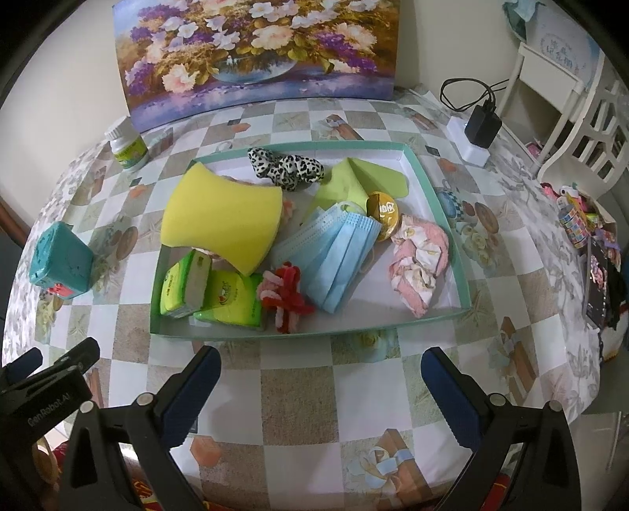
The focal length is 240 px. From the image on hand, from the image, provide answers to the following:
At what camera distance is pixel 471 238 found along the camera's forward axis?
254 mm

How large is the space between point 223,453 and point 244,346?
0.338 ft

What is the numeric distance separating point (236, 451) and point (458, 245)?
31.3 cm

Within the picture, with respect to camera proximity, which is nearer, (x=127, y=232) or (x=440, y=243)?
(x=440, y=243)

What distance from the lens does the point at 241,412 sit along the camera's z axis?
6.90 inches

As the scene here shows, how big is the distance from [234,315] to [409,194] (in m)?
0.244

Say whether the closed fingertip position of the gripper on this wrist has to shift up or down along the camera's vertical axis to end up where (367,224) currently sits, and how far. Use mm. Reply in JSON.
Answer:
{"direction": "up", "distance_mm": 81}

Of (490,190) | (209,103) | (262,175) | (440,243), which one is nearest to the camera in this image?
(440,243)

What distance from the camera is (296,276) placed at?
7.44 inches

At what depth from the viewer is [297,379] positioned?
0.627ft

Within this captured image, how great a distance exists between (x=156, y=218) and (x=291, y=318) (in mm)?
242

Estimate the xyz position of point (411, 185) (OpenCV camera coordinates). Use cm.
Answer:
(12.0, -11.9, 28.1)

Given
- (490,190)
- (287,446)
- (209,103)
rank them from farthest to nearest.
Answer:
(209,103) > (490,190) > (287,446)

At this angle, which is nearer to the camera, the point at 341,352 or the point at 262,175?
the point at 341,352

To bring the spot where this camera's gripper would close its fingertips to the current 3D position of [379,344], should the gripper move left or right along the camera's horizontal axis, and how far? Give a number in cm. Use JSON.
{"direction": "right", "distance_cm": 5.4}

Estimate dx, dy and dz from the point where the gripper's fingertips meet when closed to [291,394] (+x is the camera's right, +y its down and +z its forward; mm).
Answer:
(-24, 62, 56)

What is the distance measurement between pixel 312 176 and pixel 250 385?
0.217m

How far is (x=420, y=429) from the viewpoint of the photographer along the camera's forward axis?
0.544ft

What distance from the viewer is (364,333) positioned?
0.211 meters

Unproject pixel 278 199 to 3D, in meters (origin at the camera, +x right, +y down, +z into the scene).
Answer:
(-0.032, -0.063, 0.189)

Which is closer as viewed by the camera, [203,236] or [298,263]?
[203,236]

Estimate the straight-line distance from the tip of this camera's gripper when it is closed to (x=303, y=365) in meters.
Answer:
0.080

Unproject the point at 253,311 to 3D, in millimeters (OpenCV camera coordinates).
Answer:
(-53, 28, 192)

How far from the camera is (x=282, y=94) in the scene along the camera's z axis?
1.259 ft

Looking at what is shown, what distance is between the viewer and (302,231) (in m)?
0.229

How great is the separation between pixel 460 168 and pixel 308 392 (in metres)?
0.382

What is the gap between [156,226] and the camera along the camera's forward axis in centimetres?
26.2
